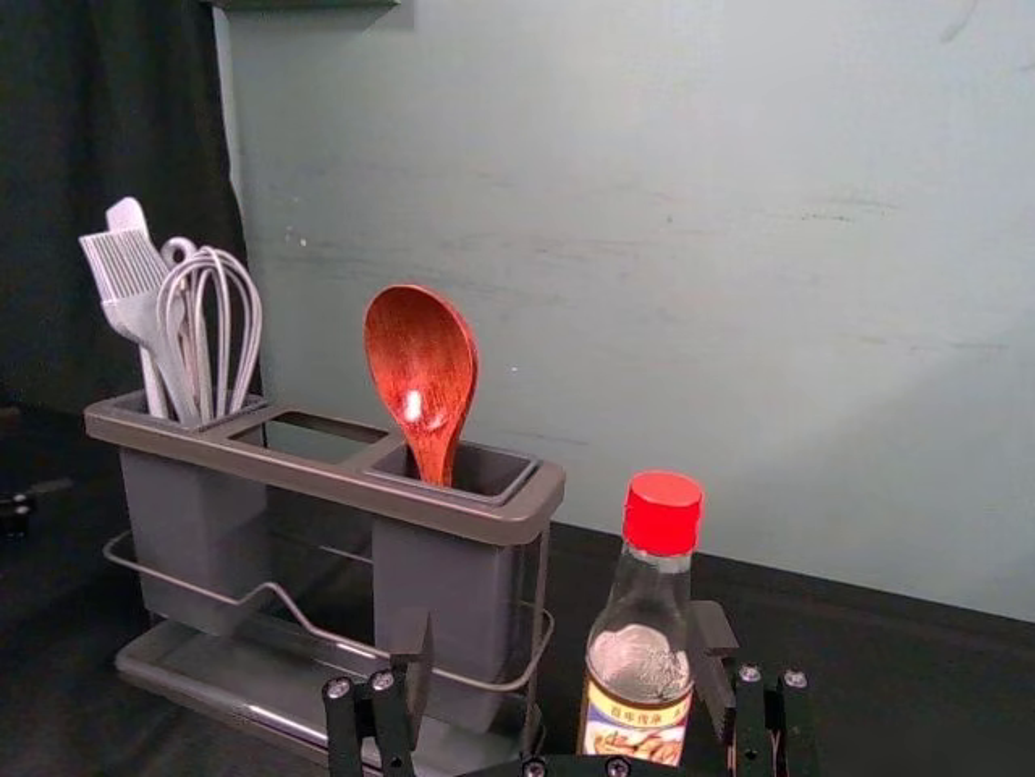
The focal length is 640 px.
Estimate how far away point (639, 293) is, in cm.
77.9
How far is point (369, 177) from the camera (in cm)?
84.0
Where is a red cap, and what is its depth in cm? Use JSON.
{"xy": [667, 501], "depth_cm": 23.6}
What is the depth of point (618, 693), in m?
0.256
